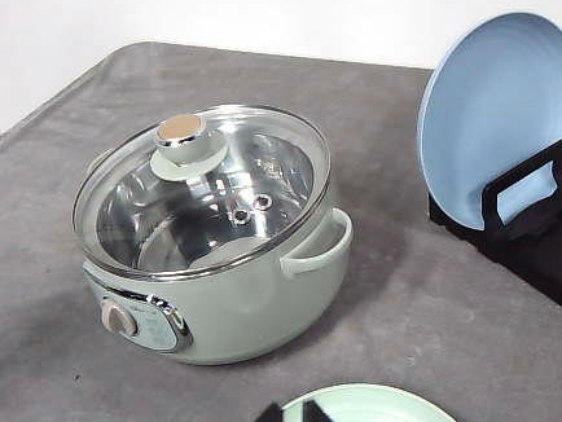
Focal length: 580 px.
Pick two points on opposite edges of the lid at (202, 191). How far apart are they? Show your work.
Real span ≈ 23.4 cm
Endpoints: (82, 245), (322, 138)
Span in the image = sqrt((322 - 82)^2 + (245 - 138)^2) = 263 px
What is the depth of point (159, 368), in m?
0.57
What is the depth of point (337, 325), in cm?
56.4
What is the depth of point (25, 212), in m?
0.80
